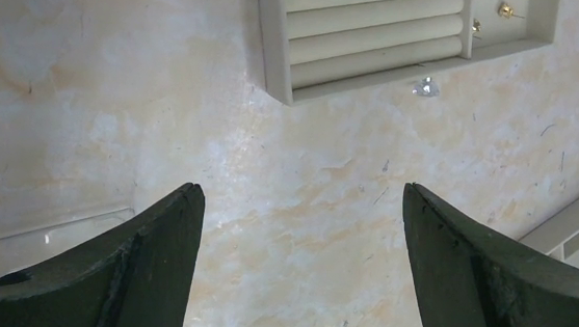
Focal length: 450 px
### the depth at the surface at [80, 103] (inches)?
9.2

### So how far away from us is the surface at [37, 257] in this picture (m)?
0.256

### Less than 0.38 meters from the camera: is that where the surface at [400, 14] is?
yes

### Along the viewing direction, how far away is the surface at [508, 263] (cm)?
8.1

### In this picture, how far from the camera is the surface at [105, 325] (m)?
0.077

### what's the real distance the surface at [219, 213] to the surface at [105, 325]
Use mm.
219

